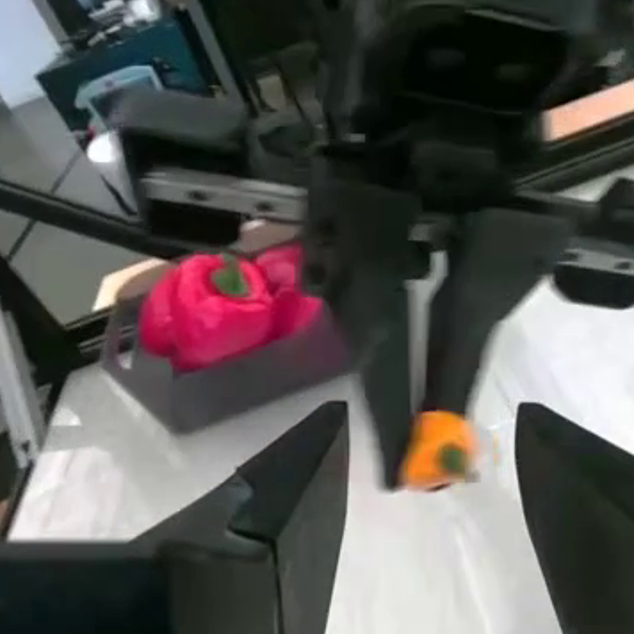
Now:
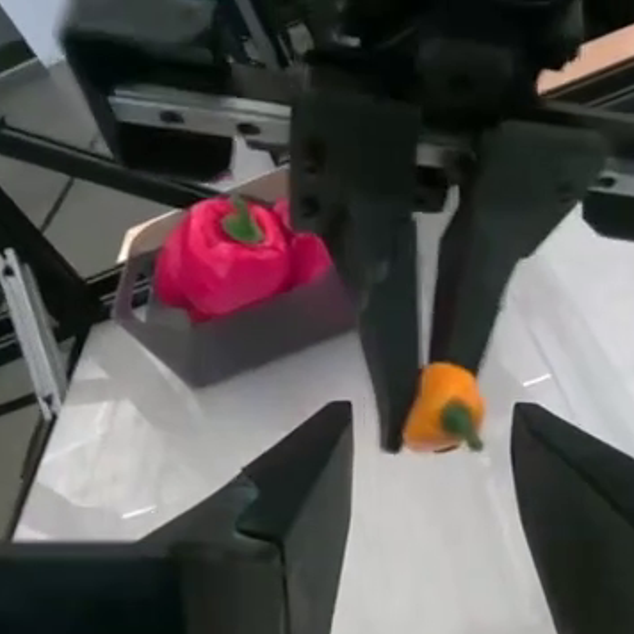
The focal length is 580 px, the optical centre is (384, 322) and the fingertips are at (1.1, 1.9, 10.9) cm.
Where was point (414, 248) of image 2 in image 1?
[406, 310]
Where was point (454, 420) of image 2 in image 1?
[449, 458]
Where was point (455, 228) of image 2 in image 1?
[443, 294]
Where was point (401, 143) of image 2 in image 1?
[399, 223]
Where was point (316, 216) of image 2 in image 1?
[323, 282]
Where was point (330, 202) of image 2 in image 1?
[335, 270]
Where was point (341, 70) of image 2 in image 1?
[351, 164]
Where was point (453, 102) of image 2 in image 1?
[441, 190]
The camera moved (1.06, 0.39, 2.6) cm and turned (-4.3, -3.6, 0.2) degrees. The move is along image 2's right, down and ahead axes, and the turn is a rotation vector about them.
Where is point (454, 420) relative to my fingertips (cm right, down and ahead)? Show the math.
Same point in image 1: (449, 458)
Lens distortion: small
Corrected for the turn = (449, 458) rotated by (4.3, 3.6, -0.2) degrees = (485, 413)
Disparity in x = 485 - 454 = 31 px
Pixels from centre = 485 - 384 = 101 px
Depth = (focal length * move right - pixels from centre * move ahead) / disparity = (580 * 1.06 - 101 * 2.6) / 31 = (614.8 - 262.6) / 31 = 352.2 / 31 = 11.4 cm
Right of the camera = (x - centre x) * depth / focal length = (454 - 384) * 11.4 / 580 = 1.4 cm
Down from the camera = (y - centre y) * depth / focal length = (420 - 322) * 11.4 / 580 = 1.9 cm
From the fingertips = (right, down, depth) - fingertips = (1.4, 1.9, 11.4) - (1.1, 1.9, 10.9) = (0.3, 0.0, 0.5) cm
Between the fingers? yes
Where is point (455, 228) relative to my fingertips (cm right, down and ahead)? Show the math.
Same point in image 1: (443, 294)
Lens distortion: small
Corrected for the turn = (443, 294) rotated by (4.3, 3.6, -0.2) degrees = (480, 249)
Disparity in x = 480 - 455 = 25 px
Pixels from centre = 480 - 384 = 96 px
Depth = (focal length * move right - pixels from centre * move ahead) / disparity = (580 * 1.06 - 96 * 2.6) / 25 = (614.8 - 249.6) / 25 = 365.2 / 25 = 14.6 cm
Right of the camera = (x - centre x) * depth / focal length = (455 - 384) * 14.6 / 580 = 1.8 cm
Down from the camera = (y - centre y) * depth / focal length = (228 - 322) * 14.6 / 580 = -2.4 cm
From the fingertips = (right, down, depth) - fingertips = (1.8, -2.4, 14.6) - (1.1, 1.9, 10.9) = (0.7, -4.3, 3.7) cm
Between the fingers? no
